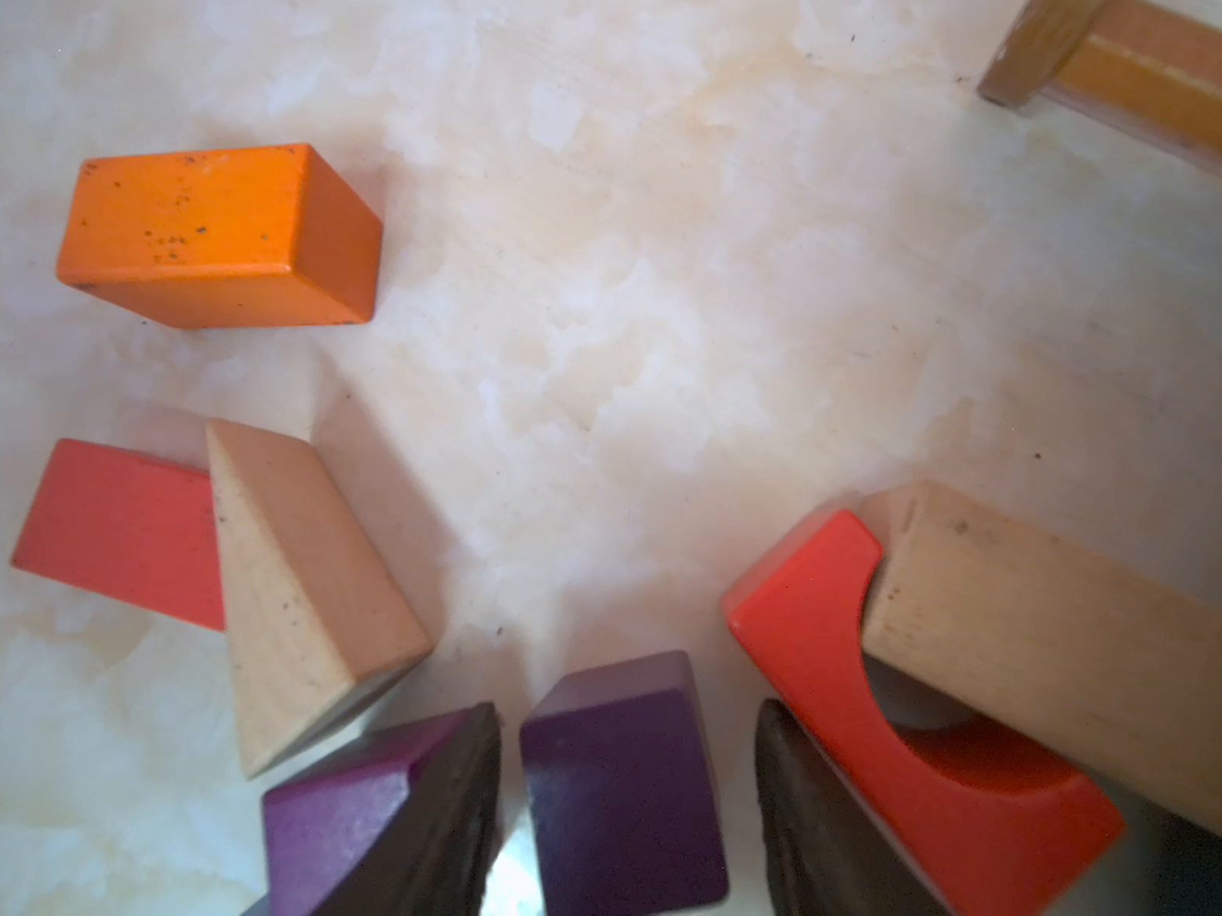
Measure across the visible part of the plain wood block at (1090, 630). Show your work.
Real span ≈ 2.9 cm
Edges: (1040, 740), (1121, 566)
Span in the image = √((1121 - 1040)² + (740 - 566)²) = 192 px
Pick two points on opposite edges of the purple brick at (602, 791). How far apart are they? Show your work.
Real span ≈ 2.8 cm
Edges: (530, 803), (710, 775)
Span in the image = √((710 - 530)² + (803 - 775)²) = 182 px
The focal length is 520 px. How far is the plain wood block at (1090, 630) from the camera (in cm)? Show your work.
Depth = focal length × real span / span in the image = 520 × 2.9 / 192 = 7.9 cm
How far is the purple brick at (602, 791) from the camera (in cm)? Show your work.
Depth = focal length × real span / span in the image = 520 × 2.8 / 182 = 8.0 cm
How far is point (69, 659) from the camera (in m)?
0.130
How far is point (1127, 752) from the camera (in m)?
0.077
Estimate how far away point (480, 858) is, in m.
0.088
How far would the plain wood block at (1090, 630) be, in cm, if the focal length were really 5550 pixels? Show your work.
Depth = focal length × real span / span in the image = 5550 × 2.9 / 192 = 83.8 cm
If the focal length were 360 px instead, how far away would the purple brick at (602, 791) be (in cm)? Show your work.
Depth = focal length × real span / span in the image = 360 × 2.8 / 182 = 5.5 cm
